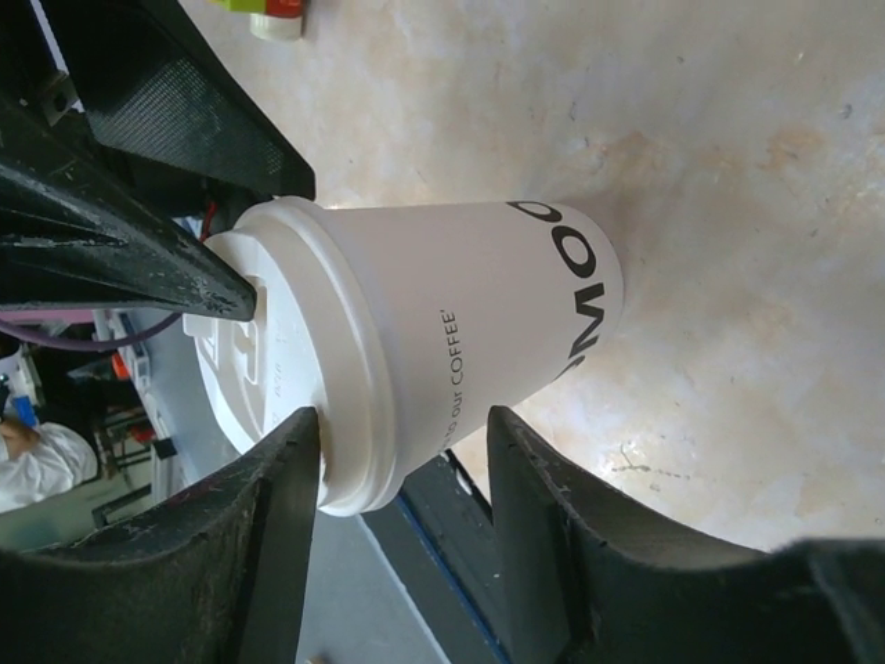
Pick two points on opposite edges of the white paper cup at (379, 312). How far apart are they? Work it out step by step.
True size ≈ 12.1 cm
Endpoints: (222, 425), (533, 202)
Size in the image = √((533 - 222)² + (425 - 202)²) = 383 px
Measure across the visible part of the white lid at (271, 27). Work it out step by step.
True size ≈ 2.6 cm
Endpoints: (251, 26), (302, 30)
Size in the image = √((302 - 251)² + (30 - 26)²) = 51 px
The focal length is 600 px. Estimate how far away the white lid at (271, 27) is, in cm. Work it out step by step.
Depth = focal length × true size / size in the image = 600 × 2.6 / 51 = 30.6 cm
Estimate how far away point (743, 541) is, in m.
0.20
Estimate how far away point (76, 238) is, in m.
0.14
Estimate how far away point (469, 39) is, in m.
0.23
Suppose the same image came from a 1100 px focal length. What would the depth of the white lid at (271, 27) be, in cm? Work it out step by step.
Depth = focal length × true size / size in the image = 1100 × 2.6 / 51 = 56.1 cm
